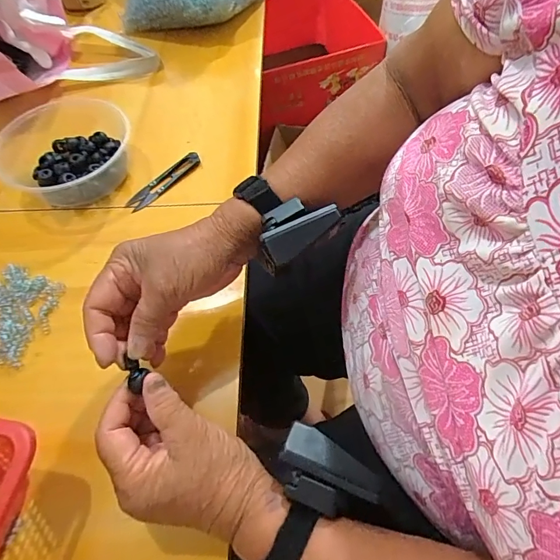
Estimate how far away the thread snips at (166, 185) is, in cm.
47.7
